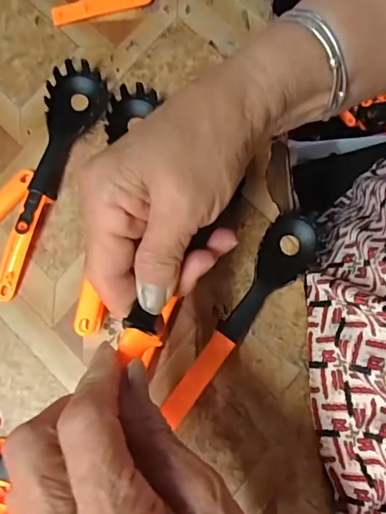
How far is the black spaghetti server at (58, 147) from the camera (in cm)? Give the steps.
Endpoints: (65, 60), (27, 231)
Physical size ≈ 12.2 cm
Apparent size = √((65 − 27)² + (231 − 60)²) = 175 px
Focal length ≈ 470 px
Distance from the camera = focal length × physical size ÷ apparent size = 470 × 12.2 ÷ 175 = 32.8 cm
